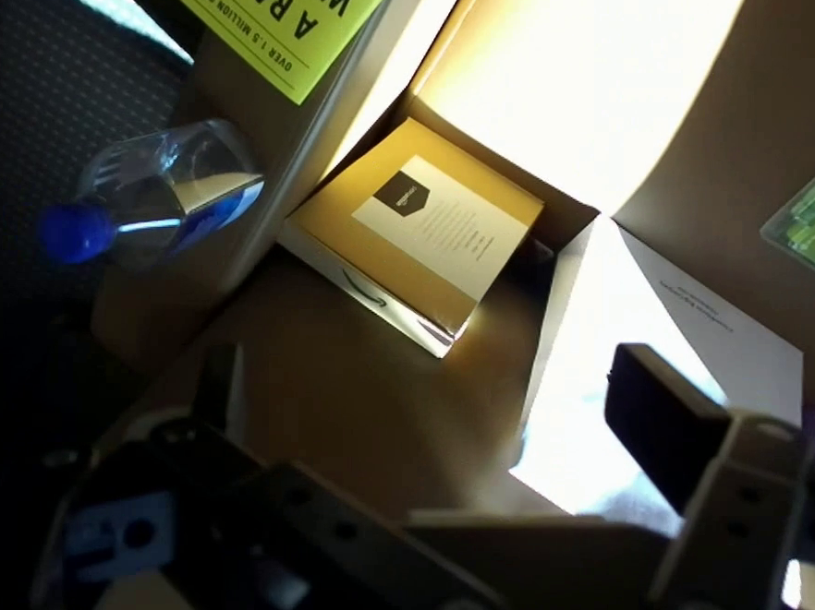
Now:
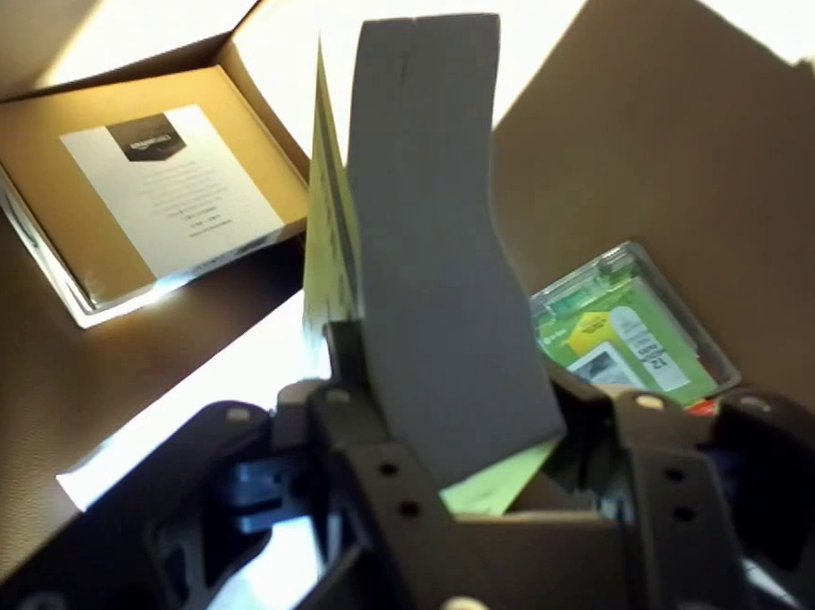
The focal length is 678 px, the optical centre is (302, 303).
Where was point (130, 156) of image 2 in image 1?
[401, 212]
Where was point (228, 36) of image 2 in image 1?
[407, 90]
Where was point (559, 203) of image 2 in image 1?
[779, 130]
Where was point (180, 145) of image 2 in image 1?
[425, 191]
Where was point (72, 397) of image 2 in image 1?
[462, 413]
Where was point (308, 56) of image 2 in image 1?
[496, 84]
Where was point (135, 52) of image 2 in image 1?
[364, 129]
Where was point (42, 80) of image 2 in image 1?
[320, 178]
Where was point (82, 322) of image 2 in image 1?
[439, 353]
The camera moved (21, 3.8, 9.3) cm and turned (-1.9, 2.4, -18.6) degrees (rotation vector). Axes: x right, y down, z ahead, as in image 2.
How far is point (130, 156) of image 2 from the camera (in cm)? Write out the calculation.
Same point in image 1: (401, 212)
Lens distortion: small
Without the rotation = (401, 212) rotated by (1.9, -2.4, 18.6) degrees = (400, 222)
Disparity in x = 400 - 130 = 270 px
Pixels from centre = 400 - 302 = 98 px
Depth = (focal length * move right - pixels from centre * move ahead) / disparity = (678 * 21 - 98 * 9.3) / 270 = (14238 - 911.4) / 270 = 13326.6 / 270 = 49.4 cm
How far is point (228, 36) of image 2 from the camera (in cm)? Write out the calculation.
Same point in image 1: (407, 90)
Lens distortion: small
Without the rotation = (407, 90) rotated by (1.9, -2.4, 18.6) degrees = (446, 108)
Disparity in x = 446 - 228 = 218 px
Pixels from centre = 446 - 302 = 144 px
Depth = (focal length * move right - pixels from centre * move ahead) / disparity = (678 * 21 - 144 * 9.3) / 218 = (14238 - 1339.2) / 218 = 12898.8 / 218 = 59.2 cm
